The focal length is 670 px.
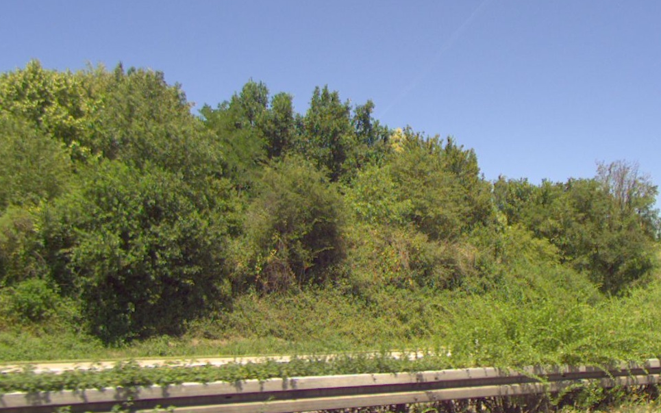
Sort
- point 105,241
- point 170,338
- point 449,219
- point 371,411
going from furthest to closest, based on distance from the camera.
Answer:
point 449,219
point 170,338
point 105,241
point 371,411

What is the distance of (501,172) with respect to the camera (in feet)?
245

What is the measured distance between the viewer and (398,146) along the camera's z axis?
48378 millimetres

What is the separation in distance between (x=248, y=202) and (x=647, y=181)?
3864cm

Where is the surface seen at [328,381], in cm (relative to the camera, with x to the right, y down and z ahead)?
(-2, 155, 613)

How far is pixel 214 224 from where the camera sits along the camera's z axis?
28343mm

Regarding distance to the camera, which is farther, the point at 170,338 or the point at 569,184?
the point at 569,184

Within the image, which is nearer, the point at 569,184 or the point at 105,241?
the point at 105,241

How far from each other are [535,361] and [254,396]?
10.7 feet

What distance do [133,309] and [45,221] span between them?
4430 mm

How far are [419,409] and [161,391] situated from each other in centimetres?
261

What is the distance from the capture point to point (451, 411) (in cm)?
692

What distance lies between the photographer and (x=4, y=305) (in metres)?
24.7

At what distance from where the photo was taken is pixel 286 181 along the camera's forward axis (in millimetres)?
31759

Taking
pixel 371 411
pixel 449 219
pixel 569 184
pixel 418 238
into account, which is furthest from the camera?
pixel 569 184

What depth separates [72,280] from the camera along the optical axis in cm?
2674

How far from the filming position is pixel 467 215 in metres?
39.8

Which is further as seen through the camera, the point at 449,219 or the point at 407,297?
the point at 449,219

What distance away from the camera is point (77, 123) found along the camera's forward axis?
36614mm

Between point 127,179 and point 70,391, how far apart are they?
2208cm

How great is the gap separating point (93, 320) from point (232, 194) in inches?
356

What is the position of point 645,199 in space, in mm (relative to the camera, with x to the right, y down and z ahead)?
(24994, -551, 52483)

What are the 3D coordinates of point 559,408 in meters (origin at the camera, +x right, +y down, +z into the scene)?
(2.64, 2.22, 7.43)
